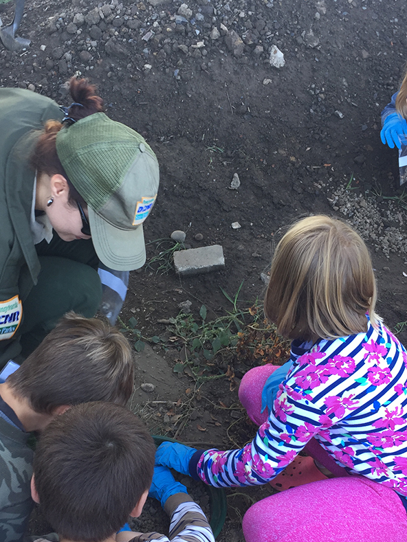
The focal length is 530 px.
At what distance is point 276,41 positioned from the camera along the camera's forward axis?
4010 millimetres

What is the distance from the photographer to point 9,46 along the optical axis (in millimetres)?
3952

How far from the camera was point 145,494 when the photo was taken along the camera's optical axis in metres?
1.29

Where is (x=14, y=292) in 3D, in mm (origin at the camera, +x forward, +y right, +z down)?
(1859, -666, 76)

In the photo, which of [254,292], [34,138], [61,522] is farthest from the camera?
[254,292]

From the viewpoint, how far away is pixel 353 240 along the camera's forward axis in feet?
5.22

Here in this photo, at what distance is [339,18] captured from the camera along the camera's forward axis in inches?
166

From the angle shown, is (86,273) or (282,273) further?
(86,273)

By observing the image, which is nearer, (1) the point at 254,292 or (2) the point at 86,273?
(2) the point at 86,273

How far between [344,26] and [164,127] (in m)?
1.66

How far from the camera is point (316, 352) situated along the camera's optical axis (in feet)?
5.28

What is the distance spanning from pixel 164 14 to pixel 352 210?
189 centimetres

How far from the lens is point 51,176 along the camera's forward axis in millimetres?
1869

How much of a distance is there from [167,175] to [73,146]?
168cm

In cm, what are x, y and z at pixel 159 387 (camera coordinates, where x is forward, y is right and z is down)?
(249, -21, 56)

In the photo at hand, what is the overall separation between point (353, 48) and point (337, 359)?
3285 mm

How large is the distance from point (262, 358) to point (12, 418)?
1406 millimetres

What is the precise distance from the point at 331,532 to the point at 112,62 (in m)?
3.27

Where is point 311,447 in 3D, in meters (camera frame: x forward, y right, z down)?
(2.10, 0.44, 0.71)

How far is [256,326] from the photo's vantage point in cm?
270

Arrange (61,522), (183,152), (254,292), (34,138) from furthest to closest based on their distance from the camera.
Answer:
(183,152) > (254,292) > (34,138) > (61,522)

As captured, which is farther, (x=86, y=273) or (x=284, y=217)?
(x=284, y=217)

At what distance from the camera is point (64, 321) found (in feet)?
5.59
